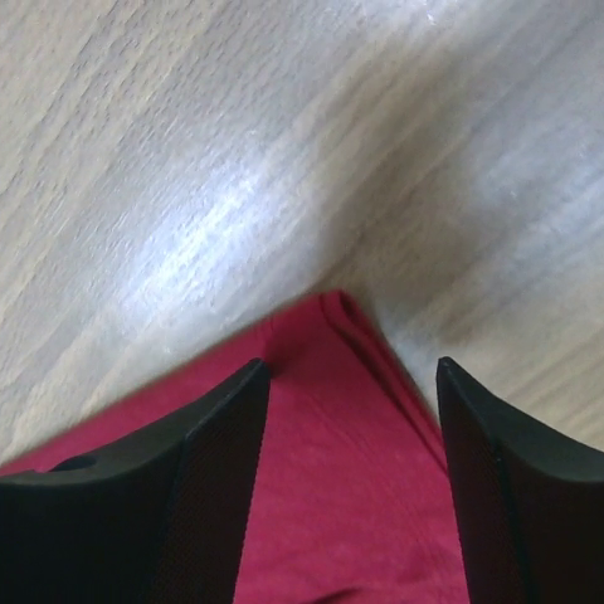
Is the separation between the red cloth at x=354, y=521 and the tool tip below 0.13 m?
yes
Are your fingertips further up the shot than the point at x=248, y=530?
yes
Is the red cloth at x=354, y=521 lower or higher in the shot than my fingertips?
lower
